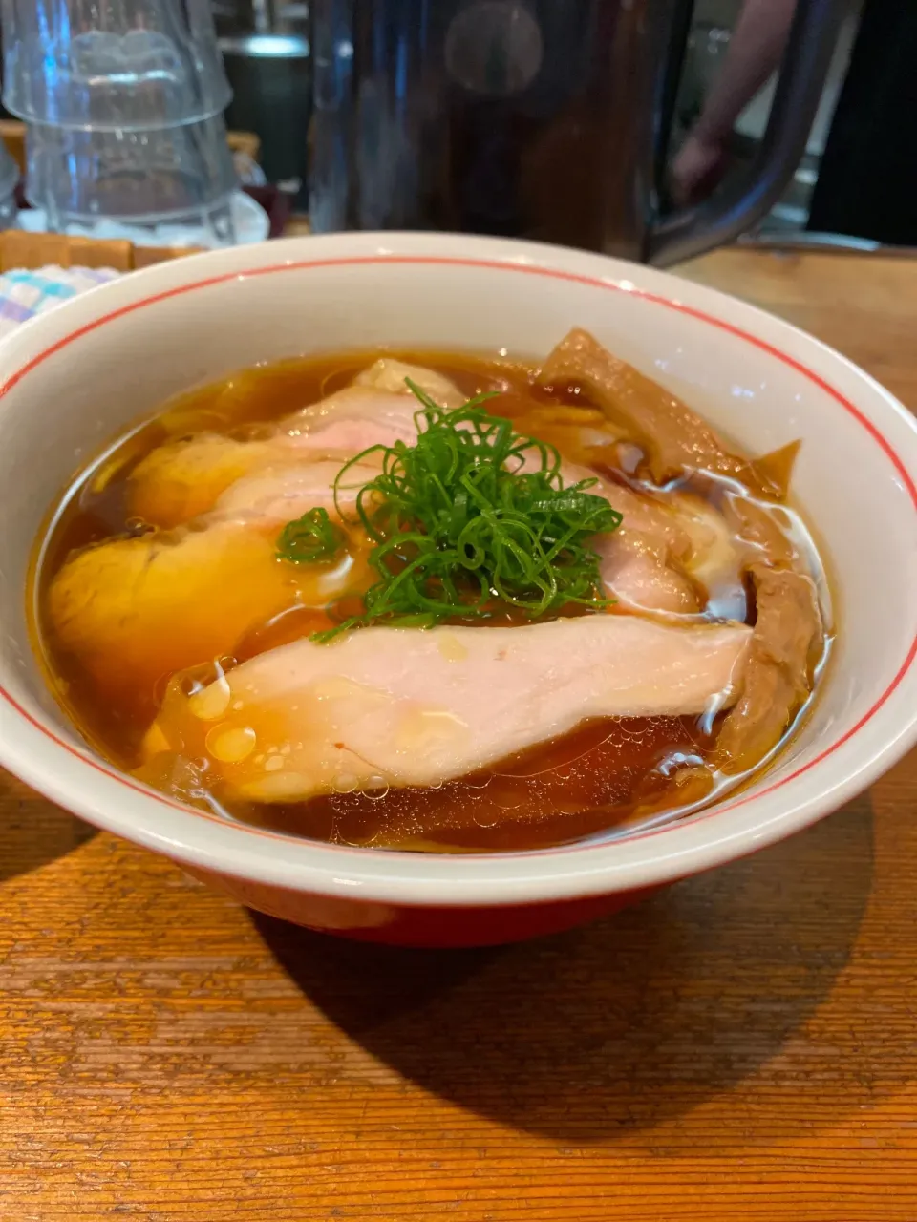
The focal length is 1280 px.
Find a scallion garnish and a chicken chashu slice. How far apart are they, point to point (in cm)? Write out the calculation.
Scallion garnish: pixel (468, 523), depth: about 25.8 cm
Chicken chashu slice: pixel (439, 698), depth: about 24.2 cm
Offset across the image: about 3.4 cm
Depth offset = 25.8 - 24.2 = 1.6 cm
Straight-line distance = sqrt(offset across the image^2 + depth offset^2) = sqrt(3.4^2 + 1.6^2) = 3.8 cm
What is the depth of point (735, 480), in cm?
29.8
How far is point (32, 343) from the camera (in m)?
0.260
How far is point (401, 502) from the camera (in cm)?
26.7
